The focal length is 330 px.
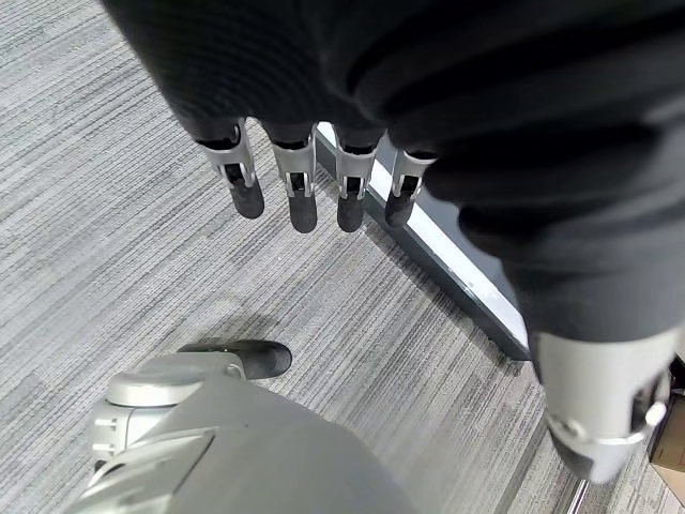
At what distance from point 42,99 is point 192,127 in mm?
662

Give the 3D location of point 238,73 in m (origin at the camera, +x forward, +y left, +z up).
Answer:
(0.067, 0.022, 0.040)

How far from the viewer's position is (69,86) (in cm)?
53.4

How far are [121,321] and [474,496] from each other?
0.669 metres

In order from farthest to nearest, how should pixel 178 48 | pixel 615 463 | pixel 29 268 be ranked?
pixel 29 268 > pixel 615 463 > pixel 178 48

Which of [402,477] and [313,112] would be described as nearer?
[313,112]

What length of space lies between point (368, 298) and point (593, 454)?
0.528 m

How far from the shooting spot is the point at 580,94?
0.152 feet

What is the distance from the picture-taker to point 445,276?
58.4 centimetres

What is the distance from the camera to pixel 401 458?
1.934 feet

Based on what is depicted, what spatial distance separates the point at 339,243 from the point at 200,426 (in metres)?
0.446

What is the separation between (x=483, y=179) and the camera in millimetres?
62

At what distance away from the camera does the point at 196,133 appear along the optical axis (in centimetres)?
9.6

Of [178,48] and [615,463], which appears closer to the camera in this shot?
[178,48]

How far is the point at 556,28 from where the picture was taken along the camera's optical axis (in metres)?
0.044

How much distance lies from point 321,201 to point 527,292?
0.568 meters

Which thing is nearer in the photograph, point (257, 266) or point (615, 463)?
point (615, 463)

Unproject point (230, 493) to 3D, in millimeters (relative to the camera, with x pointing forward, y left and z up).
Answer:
(146, 52, -94)

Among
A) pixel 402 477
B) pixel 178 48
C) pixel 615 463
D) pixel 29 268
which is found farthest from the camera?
pixel 402 477

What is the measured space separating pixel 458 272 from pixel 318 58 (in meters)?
0.520

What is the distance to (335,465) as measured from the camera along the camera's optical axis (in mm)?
182

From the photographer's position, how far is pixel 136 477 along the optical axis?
16.3cm

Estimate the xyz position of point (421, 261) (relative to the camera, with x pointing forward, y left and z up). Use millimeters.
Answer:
(632, -135, 27)
